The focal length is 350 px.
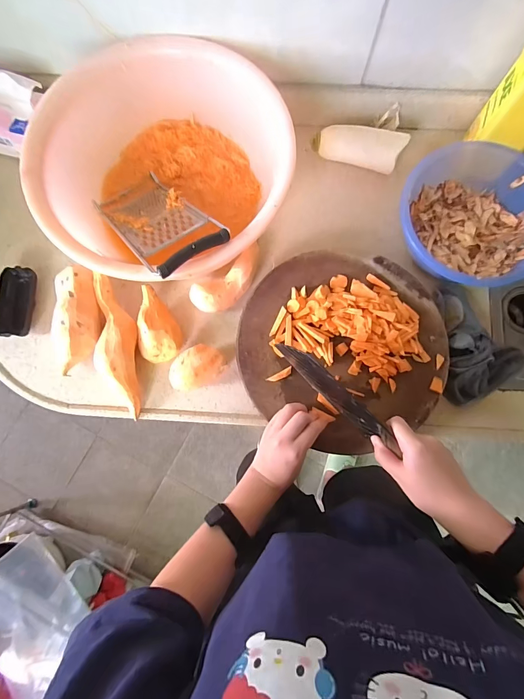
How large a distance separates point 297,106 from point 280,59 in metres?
0.074

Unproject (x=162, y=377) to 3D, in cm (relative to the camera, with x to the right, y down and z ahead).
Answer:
(-15.6, 4.4, 54.0)

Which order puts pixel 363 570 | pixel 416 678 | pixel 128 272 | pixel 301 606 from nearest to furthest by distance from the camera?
1. pixel 416 678
2. pixel 301 606
3. pixel 363 570
4. pixel 128 272

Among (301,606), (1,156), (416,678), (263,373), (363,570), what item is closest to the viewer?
(416,678)

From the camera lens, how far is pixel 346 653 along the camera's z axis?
20.4 cm

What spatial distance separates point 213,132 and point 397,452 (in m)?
0.579

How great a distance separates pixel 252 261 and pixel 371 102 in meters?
0.333

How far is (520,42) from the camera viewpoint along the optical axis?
0.482m

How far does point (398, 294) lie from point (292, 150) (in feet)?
0.826

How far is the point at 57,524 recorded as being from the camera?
3.891ft

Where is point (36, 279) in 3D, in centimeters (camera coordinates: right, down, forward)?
(-36.1, -11.2, 55.5)

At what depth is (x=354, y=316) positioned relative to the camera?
1.623 ft

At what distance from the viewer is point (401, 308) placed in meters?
0.506

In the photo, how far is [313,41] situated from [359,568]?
66.3 centimetres

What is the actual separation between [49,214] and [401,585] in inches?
22.27

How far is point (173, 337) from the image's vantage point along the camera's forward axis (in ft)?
1.702

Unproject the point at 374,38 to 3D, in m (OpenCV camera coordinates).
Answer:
(0.160, -0.440, 0.489)

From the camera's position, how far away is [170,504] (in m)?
1.270

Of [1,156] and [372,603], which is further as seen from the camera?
[1,156]

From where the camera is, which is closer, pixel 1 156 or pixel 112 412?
pixel 112 412

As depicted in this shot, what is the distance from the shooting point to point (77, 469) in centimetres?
127.4

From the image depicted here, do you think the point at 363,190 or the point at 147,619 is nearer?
the point at 147,619

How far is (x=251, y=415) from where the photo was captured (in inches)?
20.84
